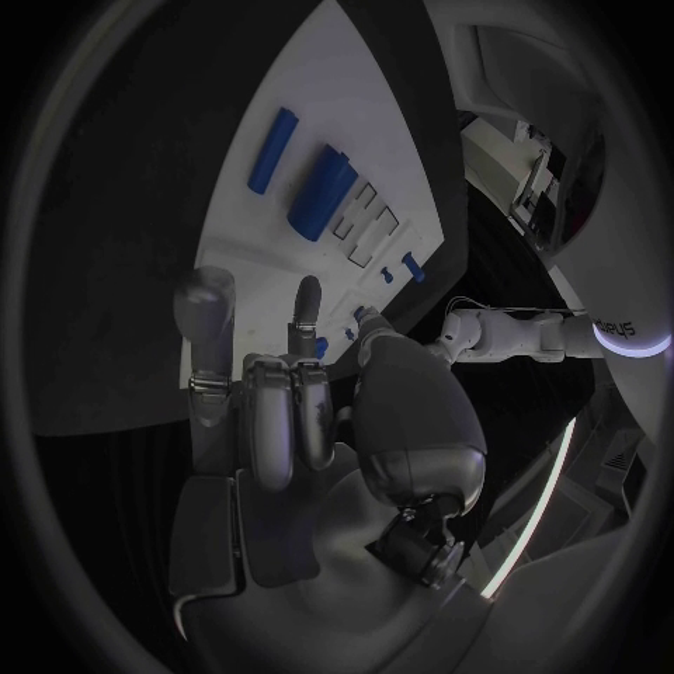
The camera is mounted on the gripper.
0.076 m: is the spot at pixel (386, 163) farther than that from the camera? (yes/no)
Answer: Yes.
Give me the difference in range between the spot at pixel (361, 273) and the spot at pixel (410, 198), the first being farther.
Answer: 0.062 m.
Tell me the distance from the viewpoint to the spot at pixel (369, 242).
Answer: 0.212 m.
camera to the spot at pixel (259, 157) distance pls
Answer: 0.100 m.
How far does the camera sit from the spot at pixel (405, 173)?
Answer: 0.181 m.
What's the camera depth reading for the spot at pixel (452, 164)?
Answer: 0.203 m.
